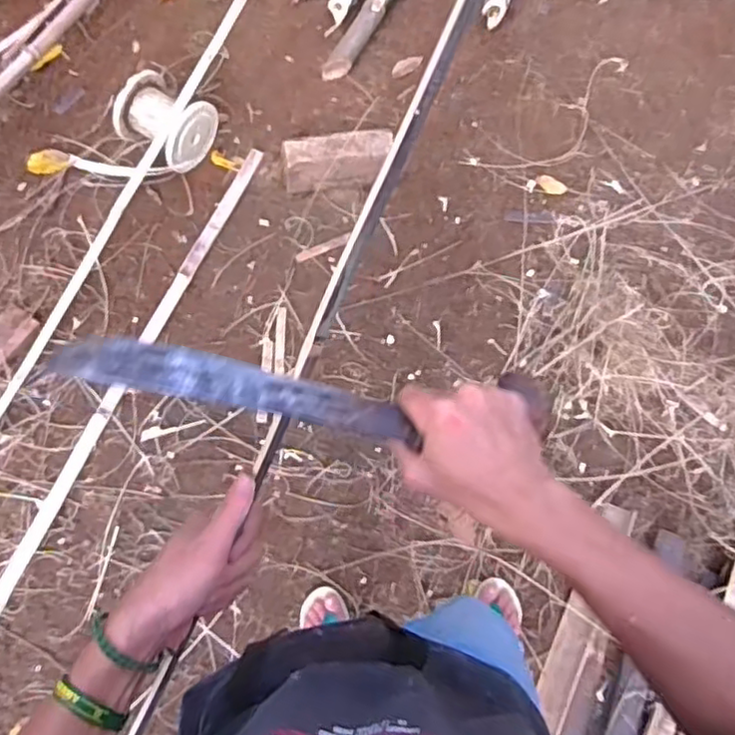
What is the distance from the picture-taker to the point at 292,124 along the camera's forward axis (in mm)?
1778

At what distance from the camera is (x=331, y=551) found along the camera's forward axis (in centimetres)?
146.4

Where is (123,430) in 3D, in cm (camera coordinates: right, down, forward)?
(-57.7, 14.6, 149.4)

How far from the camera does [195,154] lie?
1.656m

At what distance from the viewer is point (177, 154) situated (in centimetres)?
158.6

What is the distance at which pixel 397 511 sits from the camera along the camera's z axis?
4.961ft

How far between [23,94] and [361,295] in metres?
1.158

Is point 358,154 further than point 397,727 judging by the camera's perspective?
Yes

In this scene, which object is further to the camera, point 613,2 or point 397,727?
point 613,2

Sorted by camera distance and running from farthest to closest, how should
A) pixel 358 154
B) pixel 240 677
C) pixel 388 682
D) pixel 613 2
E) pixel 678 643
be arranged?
pixel 613 2 → pixel 358 154 → pixel 240 677 → pixel 388 682 → pixel 678 643

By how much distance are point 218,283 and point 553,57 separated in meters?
1.152

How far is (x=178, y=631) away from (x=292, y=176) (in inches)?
53.97

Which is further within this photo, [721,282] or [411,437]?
[721,282]

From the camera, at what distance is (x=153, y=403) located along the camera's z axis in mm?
1506

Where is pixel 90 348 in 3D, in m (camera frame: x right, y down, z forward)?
(-0.190, -0.013, 0.428)

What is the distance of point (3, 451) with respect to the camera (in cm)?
145.4

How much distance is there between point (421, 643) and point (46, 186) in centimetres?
156.6

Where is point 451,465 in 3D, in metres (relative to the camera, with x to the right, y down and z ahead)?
(0.057, 0.068, 0.478)

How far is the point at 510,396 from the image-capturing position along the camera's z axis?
19.90 inches

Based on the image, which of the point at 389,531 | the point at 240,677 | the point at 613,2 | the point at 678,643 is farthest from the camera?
the point at 613,2

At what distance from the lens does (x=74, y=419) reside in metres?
1.514

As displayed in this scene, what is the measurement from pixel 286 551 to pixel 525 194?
1.083m

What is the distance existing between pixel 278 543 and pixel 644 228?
1.209m
